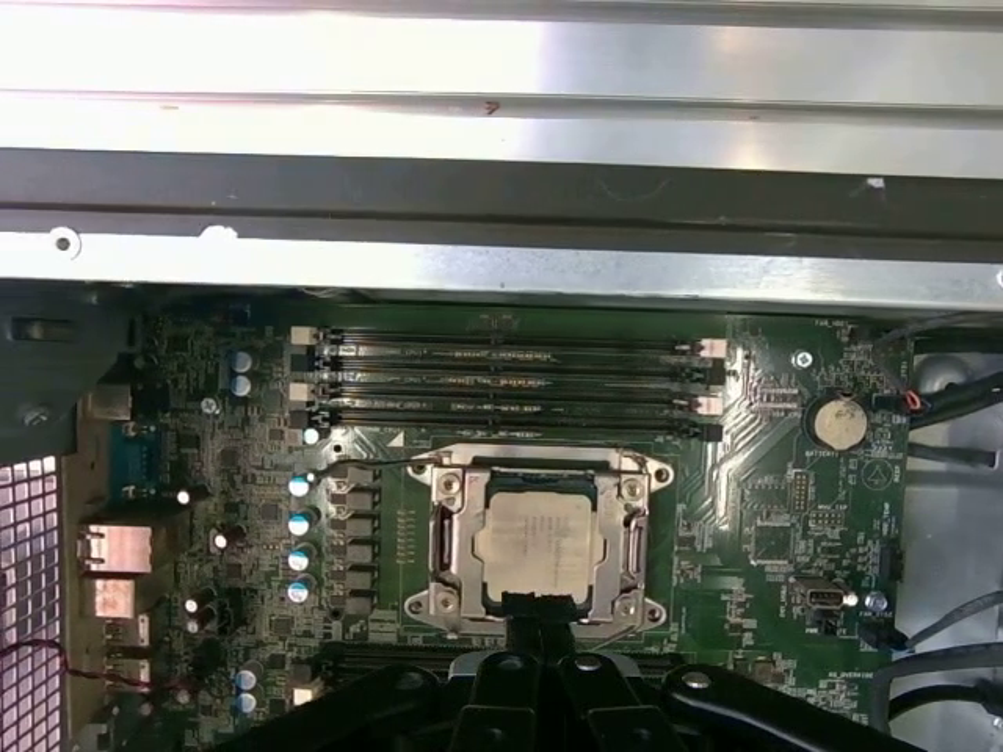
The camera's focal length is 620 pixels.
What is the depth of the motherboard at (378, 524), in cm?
23.5
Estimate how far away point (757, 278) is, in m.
0.090
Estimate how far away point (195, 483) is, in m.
0.246
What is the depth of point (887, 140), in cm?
26.0
